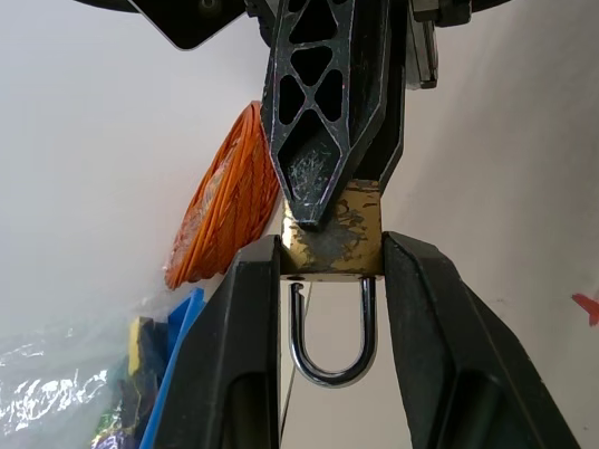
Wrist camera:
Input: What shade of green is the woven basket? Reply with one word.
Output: Orange
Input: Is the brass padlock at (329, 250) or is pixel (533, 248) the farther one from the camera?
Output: Pixel (533, 248).
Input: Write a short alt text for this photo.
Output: A robot gripper holds a worn padlock with its shackle hanging down, near a woven basket and some clear plastic.
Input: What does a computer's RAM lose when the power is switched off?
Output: The data stored in it
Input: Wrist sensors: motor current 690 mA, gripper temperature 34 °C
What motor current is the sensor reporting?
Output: 690 mA
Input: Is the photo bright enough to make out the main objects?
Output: Yes, it's well lit
